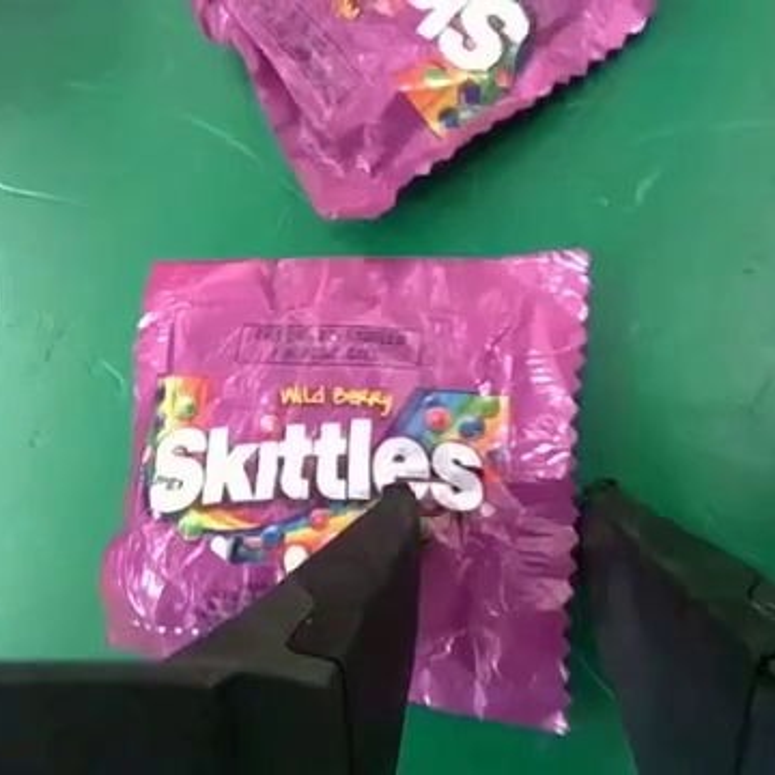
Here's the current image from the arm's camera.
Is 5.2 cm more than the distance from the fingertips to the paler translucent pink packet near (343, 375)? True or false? true
